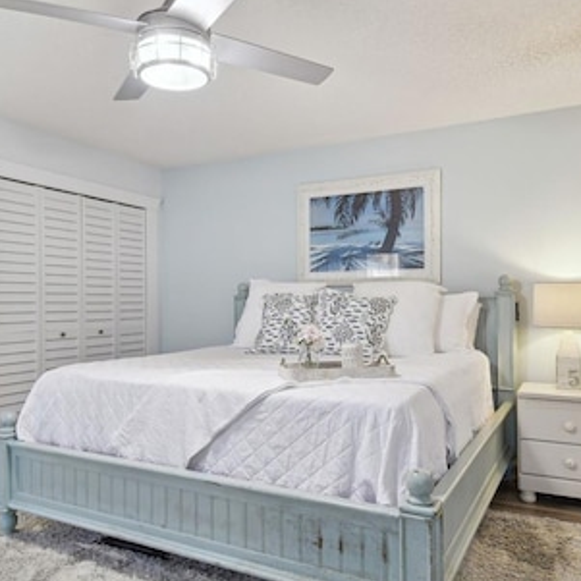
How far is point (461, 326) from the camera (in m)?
3.480
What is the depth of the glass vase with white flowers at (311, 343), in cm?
260.4
